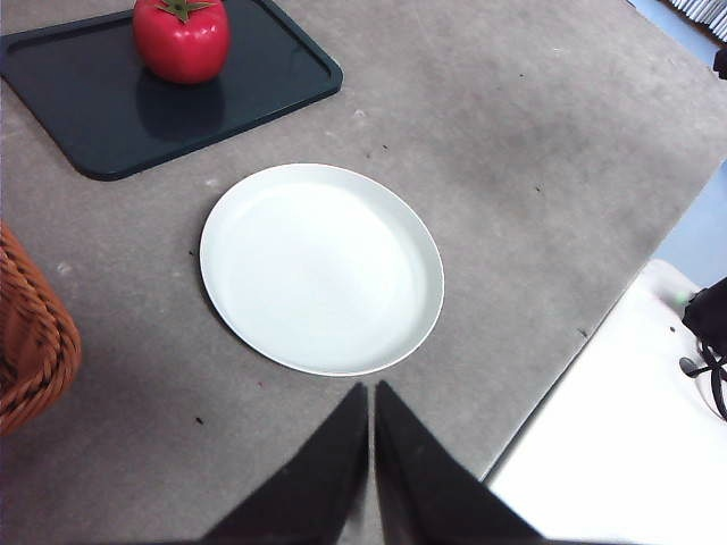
- the plate measured width: 0.189 m.
- est. distance the tomato located at column 182, row 40 to the tray located at column 80, row 112: 0.098 m.
- viewer distance to the tray: 0.406 m.
